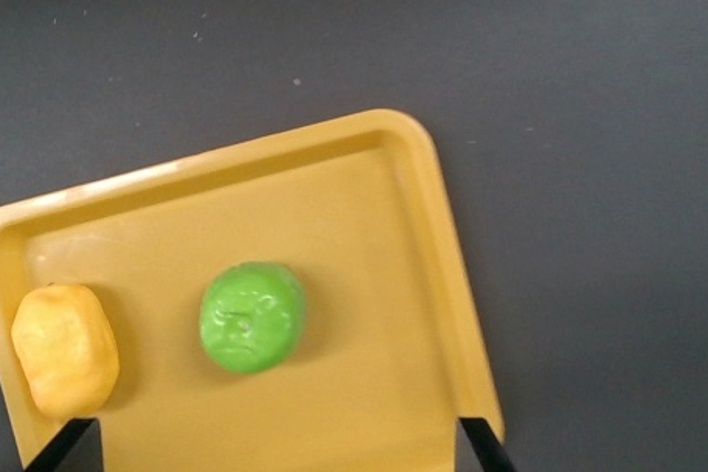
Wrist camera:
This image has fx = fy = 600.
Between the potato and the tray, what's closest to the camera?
The potato.
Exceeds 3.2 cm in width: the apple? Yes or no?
Yes.
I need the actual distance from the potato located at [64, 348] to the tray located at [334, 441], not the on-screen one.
20.0 cm.
